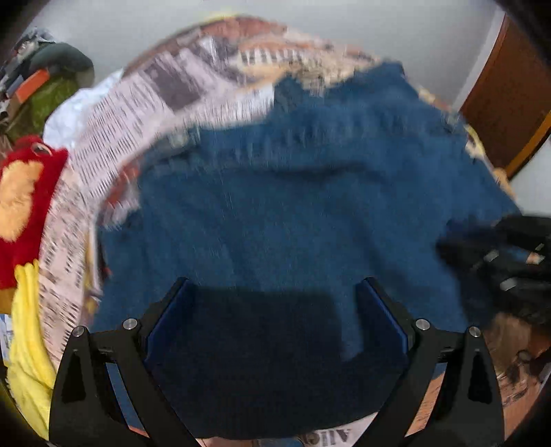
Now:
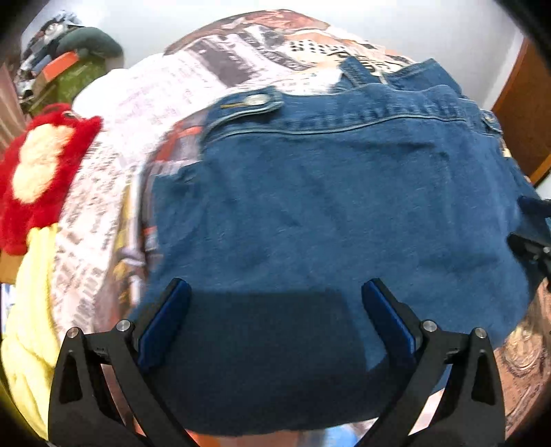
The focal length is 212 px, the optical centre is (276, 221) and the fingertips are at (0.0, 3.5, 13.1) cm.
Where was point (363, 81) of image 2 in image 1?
[294, 103]
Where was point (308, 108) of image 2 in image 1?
[229, 142]
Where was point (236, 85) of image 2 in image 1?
[184, 109]
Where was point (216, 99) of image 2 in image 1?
[157, 133]
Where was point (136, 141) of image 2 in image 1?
[96, 180]
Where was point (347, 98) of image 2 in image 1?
[271, 125]
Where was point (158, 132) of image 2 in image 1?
[112, 170]
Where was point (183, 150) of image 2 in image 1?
[129, 193]
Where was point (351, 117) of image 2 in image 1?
[273, 146]
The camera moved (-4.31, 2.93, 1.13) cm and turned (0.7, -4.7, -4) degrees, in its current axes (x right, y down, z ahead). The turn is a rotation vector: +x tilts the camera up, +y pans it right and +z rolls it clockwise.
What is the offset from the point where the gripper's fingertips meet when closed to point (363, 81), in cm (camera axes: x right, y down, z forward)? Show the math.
Match in image 1: (294, 103)
Lens distortion: too large to triangulate
Depth by eye ≈ 15.1 cm
Right of the camera ≈ 8.0 cm
Down from the camera ≈ -12.9 cm
From the fingertips = (right, down, depth) - fingertips = (8.0, -12.9, 15.1) - (0.0, 3.5, 13.1) = (8.0, -16.4, 2.0) cm
Between the fingers? no
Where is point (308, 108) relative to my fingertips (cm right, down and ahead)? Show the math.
Match in image 1: (229, 142)
Lens distortion: too large to triangulate
Depth by eye ≈ 13.9 cm
Right of the camera ≈ 2.3 cm
Down from the camera ≈ -8.4 cm
From the fingertips = (right, down, depth) - fingertips = (2.3, -8.4, 13.9) - (0.0, 3.5, 13.1) = (2.3, -11.9, 0.8) cm
Between the fingers? no
